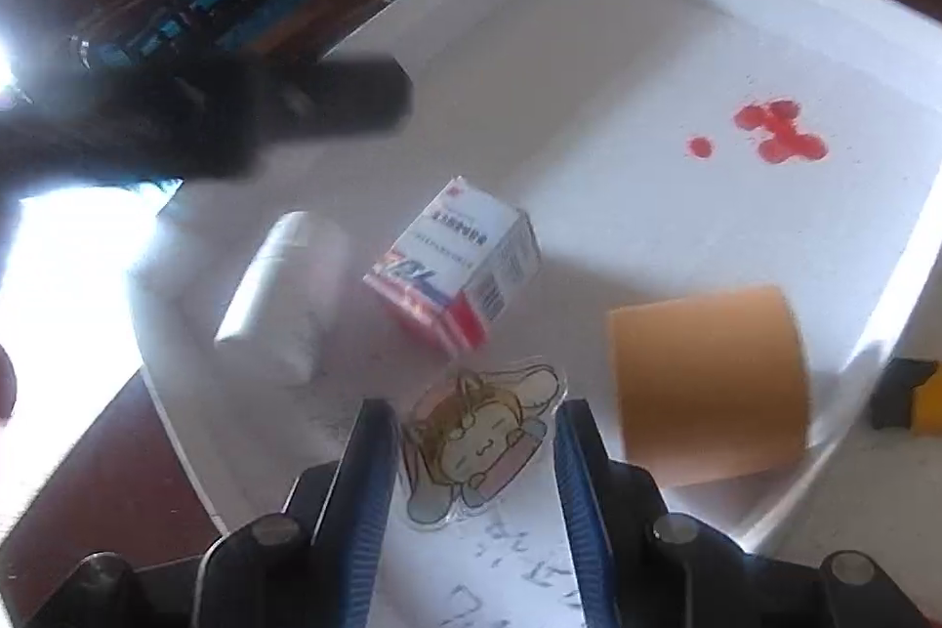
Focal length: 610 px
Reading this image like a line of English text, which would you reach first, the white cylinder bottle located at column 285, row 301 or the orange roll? the white cylinder bottle
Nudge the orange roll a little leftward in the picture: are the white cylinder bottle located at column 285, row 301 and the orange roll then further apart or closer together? closer together
